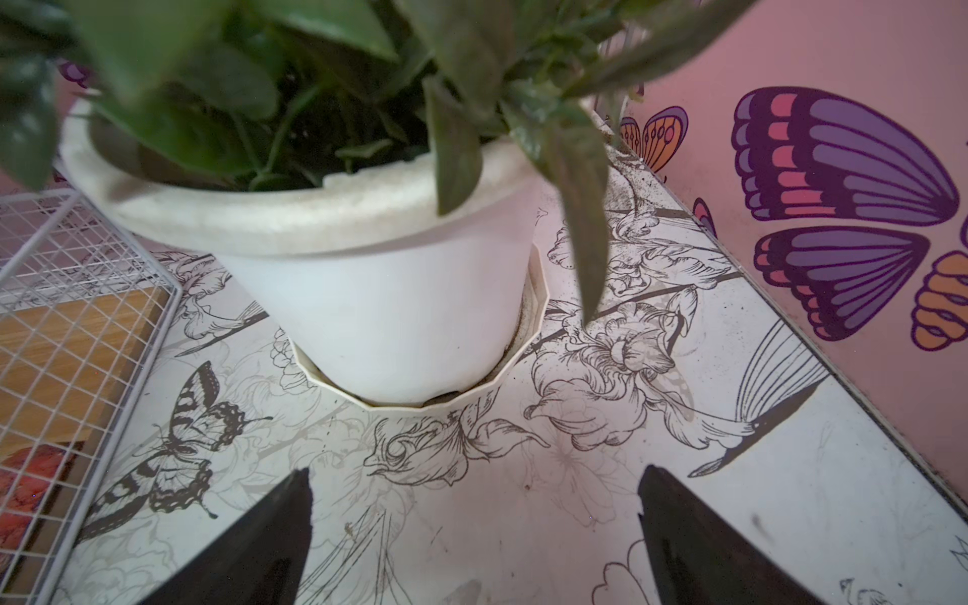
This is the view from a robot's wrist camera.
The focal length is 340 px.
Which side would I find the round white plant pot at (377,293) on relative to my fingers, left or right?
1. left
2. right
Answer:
1
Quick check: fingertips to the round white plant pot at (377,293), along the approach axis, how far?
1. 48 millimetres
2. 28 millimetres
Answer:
2
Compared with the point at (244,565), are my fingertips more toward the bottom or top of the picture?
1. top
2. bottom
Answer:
1
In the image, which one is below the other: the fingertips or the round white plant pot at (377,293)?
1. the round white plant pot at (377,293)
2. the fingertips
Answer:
2
